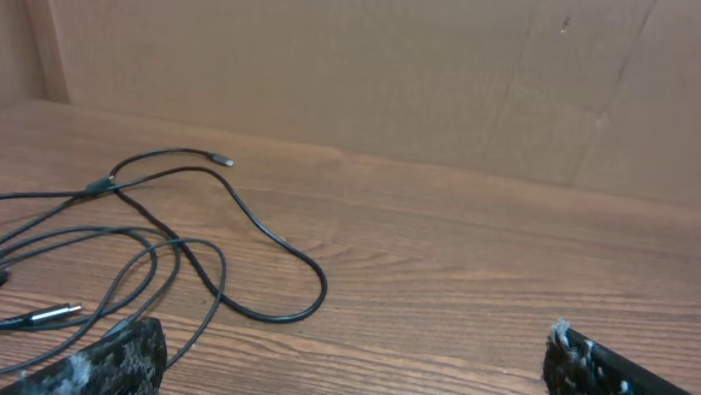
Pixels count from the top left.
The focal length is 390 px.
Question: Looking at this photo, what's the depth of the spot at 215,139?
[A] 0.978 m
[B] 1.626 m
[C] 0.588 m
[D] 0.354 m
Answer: [C]

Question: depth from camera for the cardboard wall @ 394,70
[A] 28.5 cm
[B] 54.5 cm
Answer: [B]

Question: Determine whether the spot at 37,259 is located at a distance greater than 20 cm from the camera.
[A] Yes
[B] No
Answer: [A]

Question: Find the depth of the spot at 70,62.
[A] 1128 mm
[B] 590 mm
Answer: [B]

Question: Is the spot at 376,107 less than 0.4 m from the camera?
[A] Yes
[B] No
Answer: [B]

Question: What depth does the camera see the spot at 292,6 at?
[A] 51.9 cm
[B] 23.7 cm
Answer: [A]

